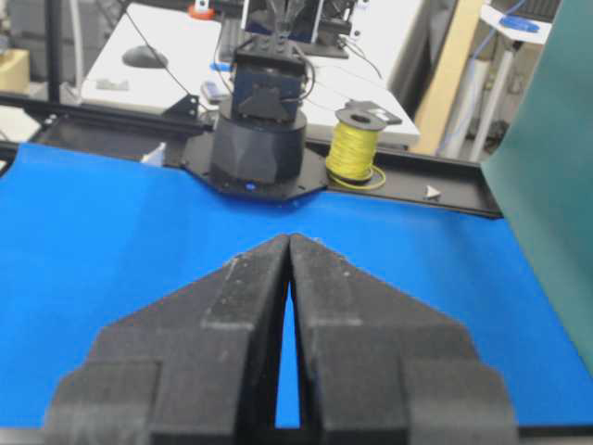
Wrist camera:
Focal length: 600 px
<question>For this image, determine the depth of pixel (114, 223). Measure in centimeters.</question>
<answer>67.9 cm</answer>
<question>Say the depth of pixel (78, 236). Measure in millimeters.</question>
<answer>646 mm</answer>
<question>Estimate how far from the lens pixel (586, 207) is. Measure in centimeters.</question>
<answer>59.0 cm</answer>
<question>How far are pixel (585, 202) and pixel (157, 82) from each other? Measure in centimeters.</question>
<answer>82.2 cm</answer>
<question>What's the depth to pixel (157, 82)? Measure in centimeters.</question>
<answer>114.9 cm</answer>
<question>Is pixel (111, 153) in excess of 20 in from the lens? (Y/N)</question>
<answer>Y</answer>
